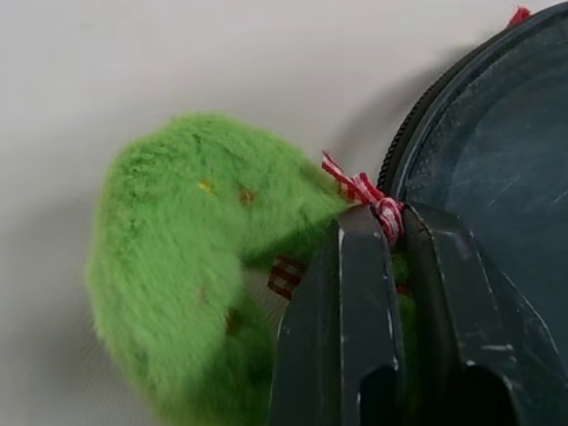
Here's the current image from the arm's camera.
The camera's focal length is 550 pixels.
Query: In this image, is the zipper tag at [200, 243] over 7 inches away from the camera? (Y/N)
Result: N
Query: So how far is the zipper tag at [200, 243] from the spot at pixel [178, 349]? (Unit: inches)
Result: 0.7 inches
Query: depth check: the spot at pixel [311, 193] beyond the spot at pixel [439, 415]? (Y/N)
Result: Y
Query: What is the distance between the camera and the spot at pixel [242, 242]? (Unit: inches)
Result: 3.9 inches
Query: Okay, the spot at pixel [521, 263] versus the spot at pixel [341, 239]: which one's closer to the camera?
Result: The spot at pixel [341, 239]
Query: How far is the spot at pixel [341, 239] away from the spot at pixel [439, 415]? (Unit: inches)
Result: 1.1 inches
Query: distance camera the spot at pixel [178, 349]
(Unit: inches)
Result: 3.3 inches
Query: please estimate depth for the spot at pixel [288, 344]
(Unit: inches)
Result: 2.6 inches
